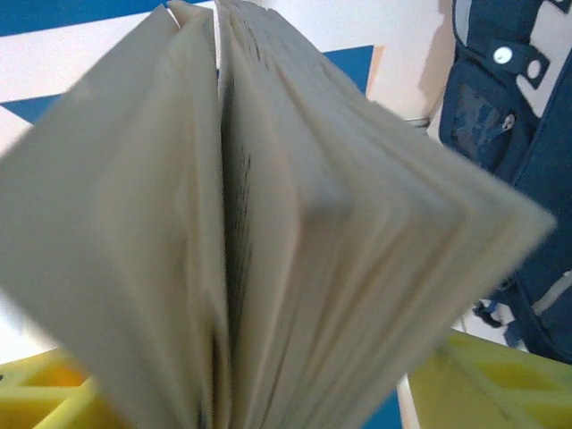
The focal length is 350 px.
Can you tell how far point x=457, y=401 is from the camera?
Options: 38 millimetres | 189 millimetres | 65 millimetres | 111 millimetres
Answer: 65 millimetres
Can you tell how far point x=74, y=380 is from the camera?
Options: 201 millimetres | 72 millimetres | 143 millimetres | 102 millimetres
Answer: 72 millimetres
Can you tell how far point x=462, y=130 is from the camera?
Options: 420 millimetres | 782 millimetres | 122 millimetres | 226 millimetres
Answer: 420 millimetres
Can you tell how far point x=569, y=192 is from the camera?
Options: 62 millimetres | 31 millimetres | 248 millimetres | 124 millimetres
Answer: 248 millimetres
